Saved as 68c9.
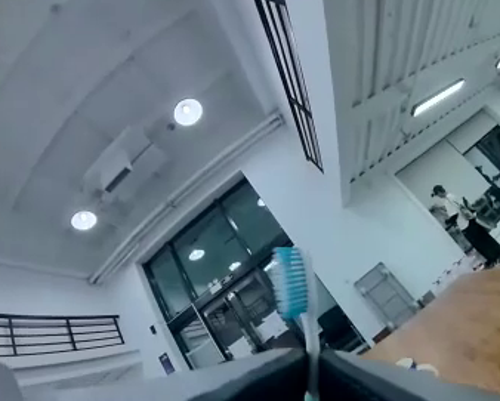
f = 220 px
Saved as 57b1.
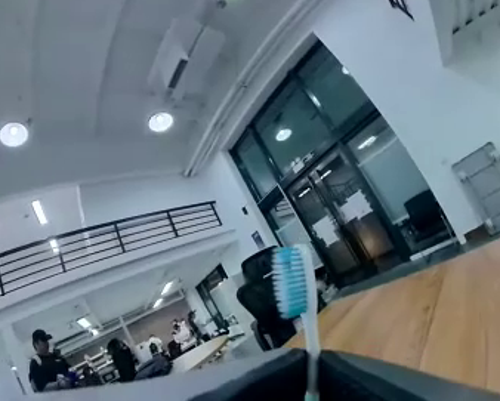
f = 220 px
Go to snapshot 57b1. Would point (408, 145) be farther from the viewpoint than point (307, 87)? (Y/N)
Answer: N.
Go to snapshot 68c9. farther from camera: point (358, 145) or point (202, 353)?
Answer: point (202, 353)
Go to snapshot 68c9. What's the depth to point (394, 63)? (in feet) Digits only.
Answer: 6.8
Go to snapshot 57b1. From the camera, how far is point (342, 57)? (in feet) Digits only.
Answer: 11.2
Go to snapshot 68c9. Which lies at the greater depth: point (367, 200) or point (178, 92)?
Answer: point (178, 92)
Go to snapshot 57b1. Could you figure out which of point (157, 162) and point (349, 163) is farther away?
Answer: point (157, 162)
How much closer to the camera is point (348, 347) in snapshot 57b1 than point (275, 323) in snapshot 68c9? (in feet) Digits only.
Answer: 11.9
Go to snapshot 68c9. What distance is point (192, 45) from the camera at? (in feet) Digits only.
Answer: 13.6
